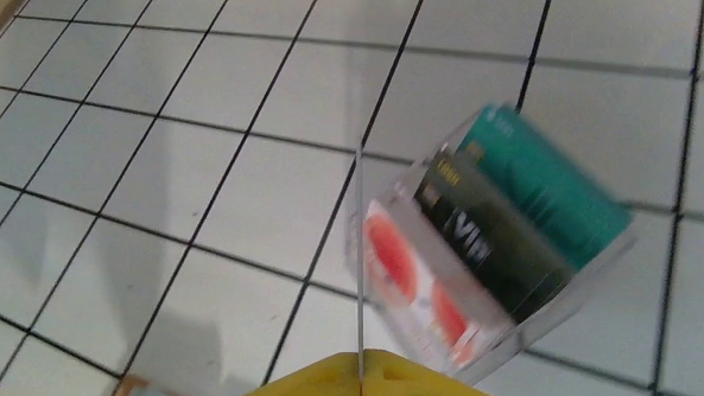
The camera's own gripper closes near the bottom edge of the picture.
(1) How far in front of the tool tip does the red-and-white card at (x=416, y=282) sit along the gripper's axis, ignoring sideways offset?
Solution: About 13.0 cm.
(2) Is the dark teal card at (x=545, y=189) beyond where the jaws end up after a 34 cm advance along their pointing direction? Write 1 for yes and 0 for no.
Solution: 0
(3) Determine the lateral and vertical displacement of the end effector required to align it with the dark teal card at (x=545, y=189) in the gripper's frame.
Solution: Right by 9.3 cm and down by 2.2 cm.
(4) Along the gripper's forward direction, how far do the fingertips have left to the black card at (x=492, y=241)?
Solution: About 13.4 cm.
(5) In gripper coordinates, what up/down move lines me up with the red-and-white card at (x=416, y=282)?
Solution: Down by 7.1 cm.
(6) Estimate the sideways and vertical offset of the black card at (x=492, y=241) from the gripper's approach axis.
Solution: Right by 6.9 cm and down by 4.8 cm.
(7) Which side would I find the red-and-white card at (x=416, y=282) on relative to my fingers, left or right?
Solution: Right.
